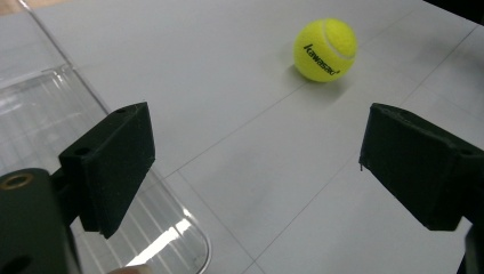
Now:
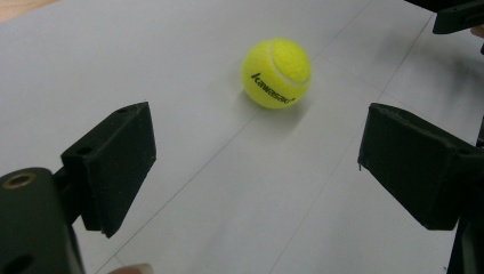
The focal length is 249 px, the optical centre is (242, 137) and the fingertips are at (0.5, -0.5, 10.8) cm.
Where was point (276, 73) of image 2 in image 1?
[327, 44]
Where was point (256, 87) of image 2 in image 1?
[306, 57]
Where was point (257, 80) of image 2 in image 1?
[309, 50]
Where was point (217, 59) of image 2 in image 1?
[270, 40]
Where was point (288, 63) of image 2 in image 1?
[338, 37]
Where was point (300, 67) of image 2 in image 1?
[348, 42]
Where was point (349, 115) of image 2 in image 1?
[386, 98]
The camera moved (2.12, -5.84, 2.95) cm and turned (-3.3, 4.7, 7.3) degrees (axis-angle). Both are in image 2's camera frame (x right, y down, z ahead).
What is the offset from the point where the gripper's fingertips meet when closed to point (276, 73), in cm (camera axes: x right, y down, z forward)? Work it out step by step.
Match in image 1: (327, 44)
Lens distortion: small
Corrected for the turn = (327, 44) rotated by (3.3, -4.7, -7.3) degrees = (293, 21)
Shift in y = 21 - 73 = -52 px
Pixels from centre = 21 - 137 = -116 px
Depth = (focal length × move down - pixels from centre × move ahead) / shift = (249 × (-5.84) - (-116) × 2.95) / (-52) = (-1454.16 - (-342.2)) / (-52) = -1111.96 / (-52) = 21.4 cm
Right of the camera = (x - centre x) × depth / focal length = (276 - 242) × 21.4 / 249 = 2.9 cm
Down from the camera = (y - centre y) × depth / focal length = (73 - 137) × 21.4 / 249 = -5.5 cm
Offset = (right, down, depth) - fingertips = (2.9, -5.5, 21.4) - (0.5, -0.5, 10.8) = (2.4, -5.0, 10.6) cm
Between the fingers? no
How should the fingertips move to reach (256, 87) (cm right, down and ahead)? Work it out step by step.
Match in image 1: (306, 57)
Lens distortion: small
Corrected for the turn = (306, 57) rotated by (3.3, -4.7, -7.3) degrees = (274, 36)
Shift in y = 36 - 87 = -51 px
Pixels from centre = 36 - 137 = -101 px
Depth = (focal length × move down - pixels from centre × move ahead) / shift = (249 × (-5.84) - (-101) × 2.95) / (-51) = (-1454.16 - (-297.95)) / (-51) = -1156.21 / (-51) = 22.7 cm
Right of the camera = (x - centre x) × depth / focal length = (256 - 242) × 22.7 / 249 = 1.3 cm
Down from the camera = (y - centre y) × depth / focal length = (87 - 137) × 22.7 / 249 = -4.6 cm
Offset = (right, down, depth) - fingertips = (1.3, -4.6, 22.7) - (0.5, -0.5, 10.8) = (0.8, -4.1, 11.9) cm
Between the fingers? no
